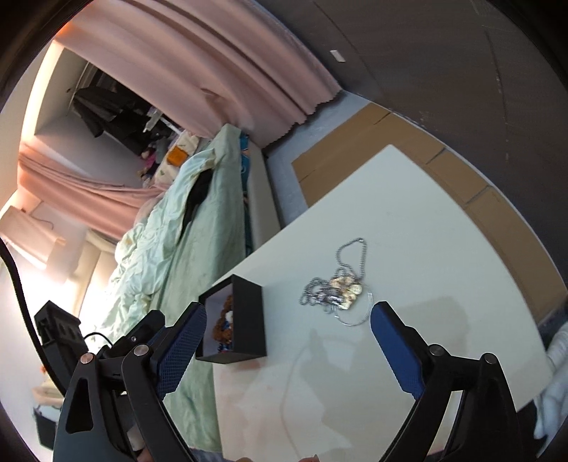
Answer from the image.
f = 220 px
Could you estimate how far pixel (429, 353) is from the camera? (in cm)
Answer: 6.4 cm
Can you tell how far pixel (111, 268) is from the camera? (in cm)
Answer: 186.6 cm
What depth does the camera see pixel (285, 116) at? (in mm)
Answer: 1453 mm
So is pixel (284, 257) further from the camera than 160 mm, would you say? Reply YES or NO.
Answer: YES
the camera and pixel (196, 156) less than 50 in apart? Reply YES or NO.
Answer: YES
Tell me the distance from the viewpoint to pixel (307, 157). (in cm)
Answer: 128.1 cm
